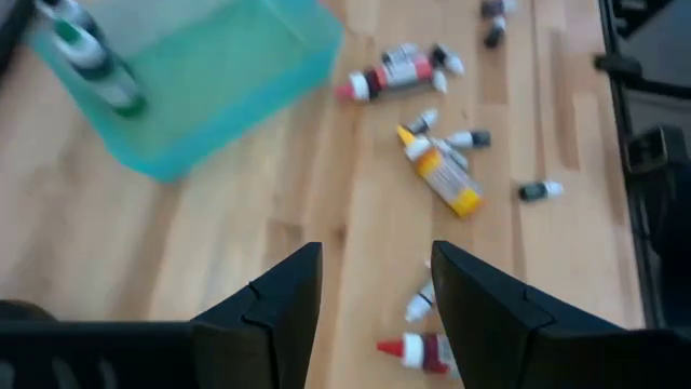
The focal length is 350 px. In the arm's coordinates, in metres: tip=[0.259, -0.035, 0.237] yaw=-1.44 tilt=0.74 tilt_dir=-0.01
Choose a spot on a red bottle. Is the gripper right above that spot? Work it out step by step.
Red bottle: pixel (421, 349)
Spot straight below the gripper: (327, 313)
Offset right in the image ≈ 0.083 m
Offset up in the image ≈ -0.033 m
Image right, in the arm's axes = (cos(yaw), sin(yaw)) = (cos(-1.44), sin(-1.44)) = (0.130, -0.991)
Image up, in the arm's axes = (-sin(yaw), cos(yaw)) = (0.991, 0.130)
Move = offset right × image right + offset up × image up = 0.083 × (0.130, -0.991) + (-0.033) × (0.991, 0.130) = (-0.022, -0.087) m
Target = tip + move = (0.259, -0.035) + (-0.022, -0.087) = (0.237, -0.122) m
Distance to move = √((-0.022)² + (-0.087)²) = 0.090 m
Lined up (within 0.02 m)? 0.090 ≥ 0.02, so no
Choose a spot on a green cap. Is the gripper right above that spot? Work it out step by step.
Green cap: pixel (68, 32)
Spot straight below the gripper: (327, 313)
Offset right in the image ≈ -0.231 m
Offset up in the image ≈ 0.218 m
Image right, in the arm's axes = (cos(yaw), sin(yaw)) = (cos(-1.44), sin(-1.44)) = (0.130, -0.991)
Image up, in the arm's axes = (-sin(yaw), cos(yaw)) = (0.991, 0.130)
Move = offset right × image right + offset up × image up = -0.231 × (0.130, -0.991) + 0.218 × (0.991, 0.130) = (0.186, 0.257) m
Target = tip + move = (0.259, -0.035) + (0.186, 0.257) = (0.445, 0.222) m
Distance to move = √(0.186² + 0.257²) = 0.317 m
Lined up (within 0.02 m)? 0.317 ≥ 0.02, so no
